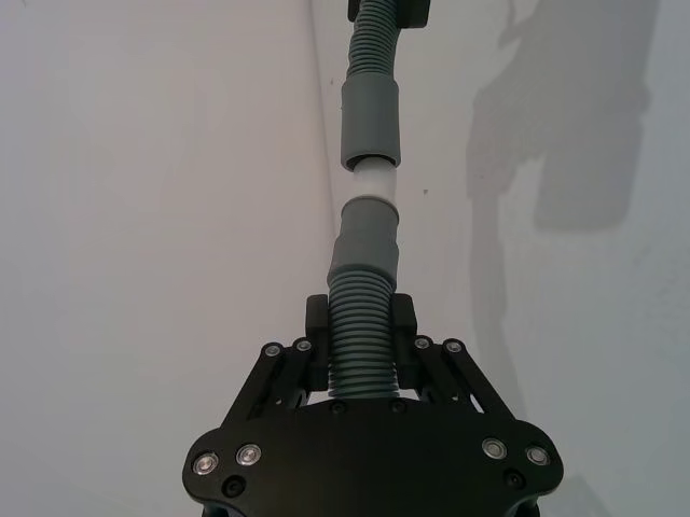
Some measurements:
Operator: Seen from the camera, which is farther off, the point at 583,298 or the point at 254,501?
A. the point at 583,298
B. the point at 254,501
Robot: A
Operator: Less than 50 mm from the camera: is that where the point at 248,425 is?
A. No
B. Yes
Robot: A
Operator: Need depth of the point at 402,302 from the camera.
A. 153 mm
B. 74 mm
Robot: A
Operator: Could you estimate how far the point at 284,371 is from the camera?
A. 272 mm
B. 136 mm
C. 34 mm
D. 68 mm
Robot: B
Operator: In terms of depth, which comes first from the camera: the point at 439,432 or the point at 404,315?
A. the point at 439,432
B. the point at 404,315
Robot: A
